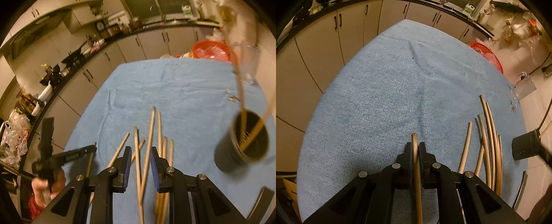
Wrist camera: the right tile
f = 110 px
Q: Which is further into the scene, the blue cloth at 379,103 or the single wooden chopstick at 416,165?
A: the blue cloth
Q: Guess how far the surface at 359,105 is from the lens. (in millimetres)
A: 125 millimetres
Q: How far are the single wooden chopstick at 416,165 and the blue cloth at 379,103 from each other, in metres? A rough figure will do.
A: 0.09 metres
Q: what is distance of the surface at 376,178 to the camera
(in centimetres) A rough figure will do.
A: 6 centimetres
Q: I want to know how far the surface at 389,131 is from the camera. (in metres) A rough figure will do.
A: 0.13 metres
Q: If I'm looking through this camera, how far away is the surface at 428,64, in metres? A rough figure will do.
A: 0.19 metres
